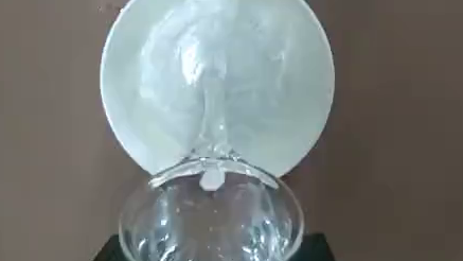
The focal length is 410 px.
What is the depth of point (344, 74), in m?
0.255
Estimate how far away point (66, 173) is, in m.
0.259
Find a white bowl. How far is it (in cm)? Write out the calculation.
Position in the image: (228, 18)
Opposite edges: (101, 66), (333, 70)
Apparent span = √((333 − 101)² + (70 − 66)²) = 232 px
Physical span ≈ 11.6 cm
Depth = focal length × physical span / apparent span = 410 × 11.6 / 232 = 20.5 cm
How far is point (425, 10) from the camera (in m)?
0.250
